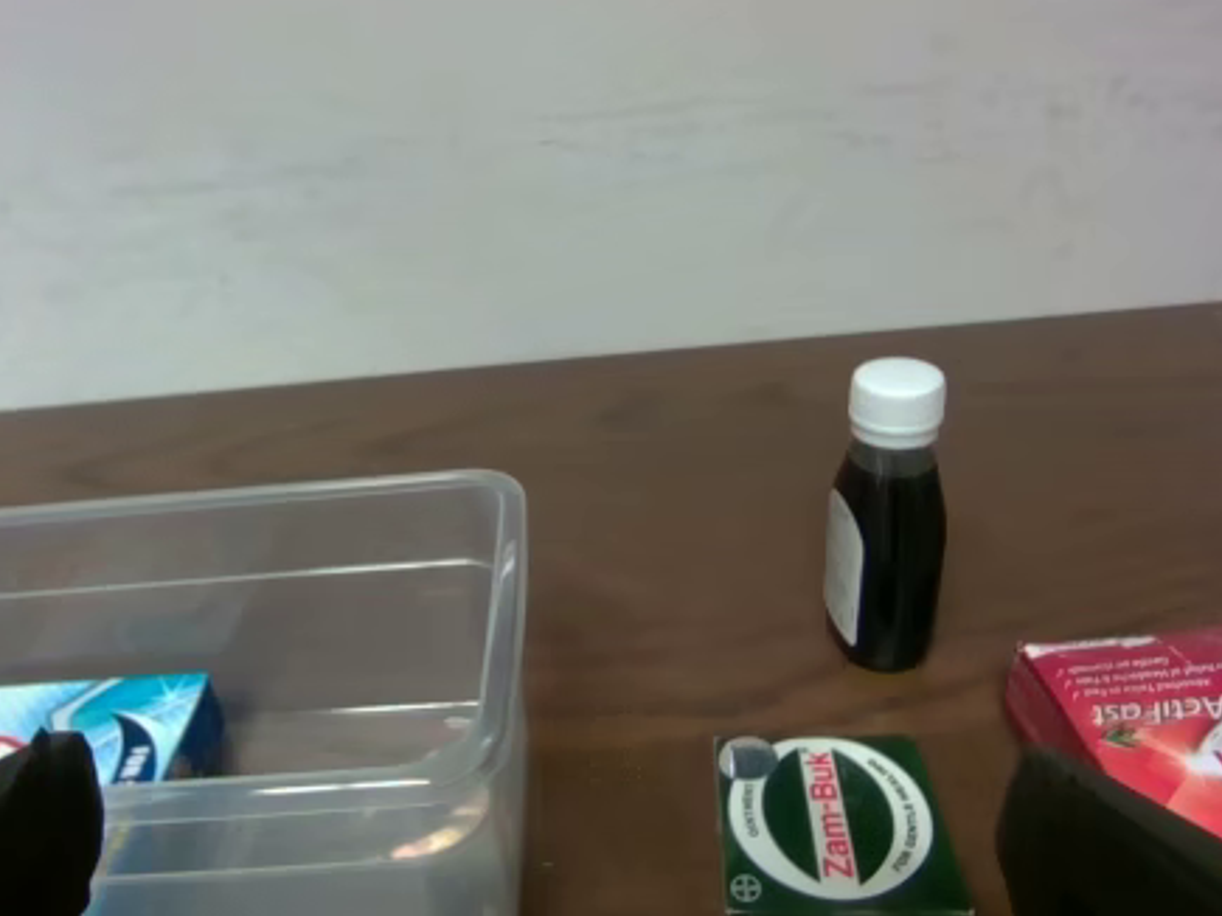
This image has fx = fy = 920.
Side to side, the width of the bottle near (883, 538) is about 4 centimeters.
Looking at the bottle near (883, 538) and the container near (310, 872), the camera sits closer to the container.
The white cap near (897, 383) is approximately 3 centimeters in width.
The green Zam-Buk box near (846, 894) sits 24 centimeters from the camera.
